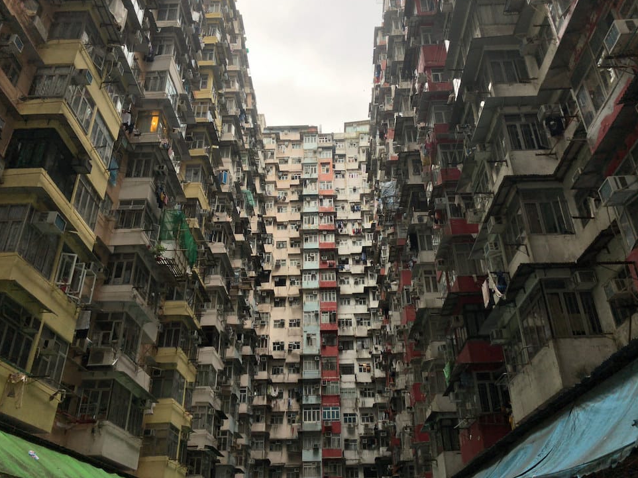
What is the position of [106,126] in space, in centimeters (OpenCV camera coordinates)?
(-786, -418, 1894)

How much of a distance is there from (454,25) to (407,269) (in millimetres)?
17806

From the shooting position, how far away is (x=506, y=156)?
57.9 ft

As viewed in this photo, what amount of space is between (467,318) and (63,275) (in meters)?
17.0

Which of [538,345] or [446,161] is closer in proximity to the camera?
[538,345]

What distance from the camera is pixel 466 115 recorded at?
74.1 ft

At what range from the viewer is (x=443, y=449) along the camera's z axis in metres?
26.2

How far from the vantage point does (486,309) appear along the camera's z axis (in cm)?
2366

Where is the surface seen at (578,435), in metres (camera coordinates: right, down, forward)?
(4.98, 3.77, 9.96)

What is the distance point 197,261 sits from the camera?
28.7 m

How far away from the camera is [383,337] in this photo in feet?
162

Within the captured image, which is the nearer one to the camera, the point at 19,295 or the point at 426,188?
the point at 19,295

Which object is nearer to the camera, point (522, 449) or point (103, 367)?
point (522, 449)

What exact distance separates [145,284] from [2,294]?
881cm

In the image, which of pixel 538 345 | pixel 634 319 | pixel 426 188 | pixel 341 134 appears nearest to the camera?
pixel 634 319

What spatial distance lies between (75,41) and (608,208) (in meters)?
17.1

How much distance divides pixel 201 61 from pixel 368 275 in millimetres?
32603

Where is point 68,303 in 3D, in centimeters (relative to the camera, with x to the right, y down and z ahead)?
(-771, 199, 1581)

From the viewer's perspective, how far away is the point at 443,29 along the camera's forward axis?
29.6 m

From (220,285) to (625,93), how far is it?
2576 cm

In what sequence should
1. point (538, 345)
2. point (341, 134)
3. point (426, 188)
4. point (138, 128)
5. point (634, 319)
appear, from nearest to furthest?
point (634, 319), point (538, 345), point (138, 128), point (426, 188), point (341, 134)

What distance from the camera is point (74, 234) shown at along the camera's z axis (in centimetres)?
1594

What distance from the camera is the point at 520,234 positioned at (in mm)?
16993
